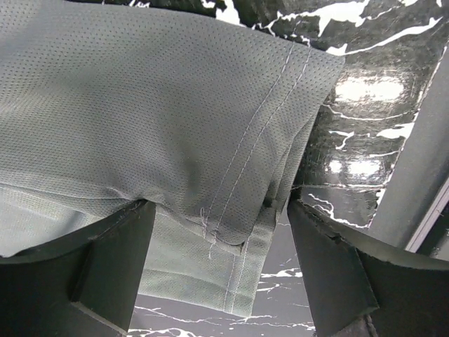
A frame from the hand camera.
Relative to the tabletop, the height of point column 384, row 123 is 0 centimeters.
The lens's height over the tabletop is 11 centimeters.
